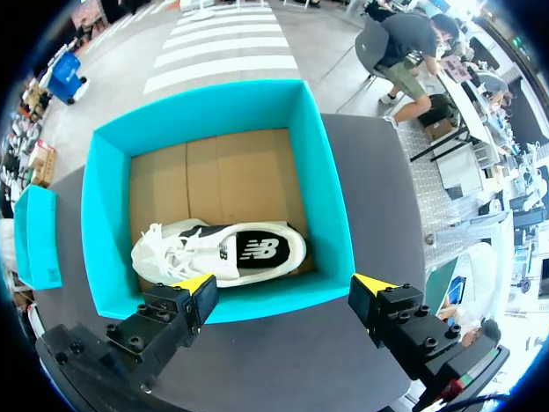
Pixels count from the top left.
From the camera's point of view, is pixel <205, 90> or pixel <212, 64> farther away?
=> Pixel <212, 64>
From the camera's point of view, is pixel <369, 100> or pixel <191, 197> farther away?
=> Pixel <369, 100>
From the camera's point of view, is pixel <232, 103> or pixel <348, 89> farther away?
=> Pixel <348, 89>
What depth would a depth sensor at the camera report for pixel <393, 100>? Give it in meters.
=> 1.39 m
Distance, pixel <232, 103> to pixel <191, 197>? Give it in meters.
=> 0.18 m
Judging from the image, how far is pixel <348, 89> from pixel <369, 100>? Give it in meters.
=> 0.23 m
